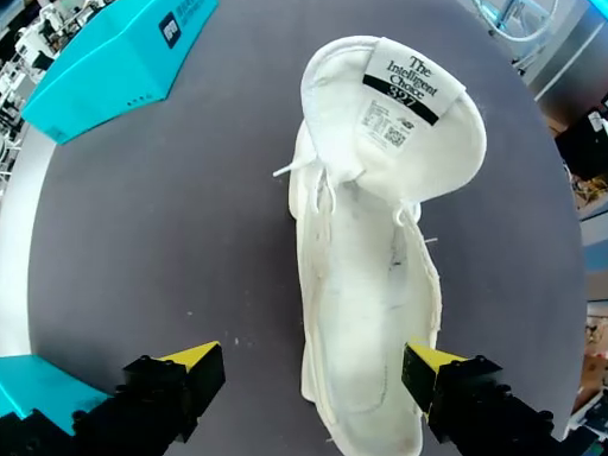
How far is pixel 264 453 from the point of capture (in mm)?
174

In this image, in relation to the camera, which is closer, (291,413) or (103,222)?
(291,413)

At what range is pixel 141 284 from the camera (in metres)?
0.227

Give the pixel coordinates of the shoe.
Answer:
(368, 270)

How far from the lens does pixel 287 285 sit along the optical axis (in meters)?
0.220

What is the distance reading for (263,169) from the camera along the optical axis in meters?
0.252

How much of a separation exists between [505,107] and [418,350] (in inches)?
16.40

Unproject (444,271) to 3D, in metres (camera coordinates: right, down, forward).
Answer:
(0.137, 0.040, 0.216)

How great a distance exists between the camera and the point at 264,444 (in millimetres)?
177

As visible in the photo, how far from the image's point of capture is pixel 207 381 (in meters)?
0.078

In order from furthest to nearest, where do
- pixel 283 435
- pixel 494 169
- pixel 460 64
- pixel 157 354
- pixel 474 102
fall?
pixel 460 64 > pixel 474 102 > pixel 494 169 > pixel 157 354 > pixel 283 435

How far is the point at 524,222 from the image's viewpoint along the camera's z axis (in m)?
0.223

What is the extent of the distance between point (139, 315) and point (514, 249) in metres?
0.430

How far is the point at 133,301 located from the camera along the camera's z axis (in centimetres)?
22.3

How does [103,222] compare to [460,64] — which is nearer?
[103,222]

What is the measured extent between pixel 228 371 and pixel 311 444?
0.111m

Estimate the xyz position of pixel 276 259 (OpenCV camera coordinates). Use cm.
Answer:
(-2.6, 2.8, 22.7)
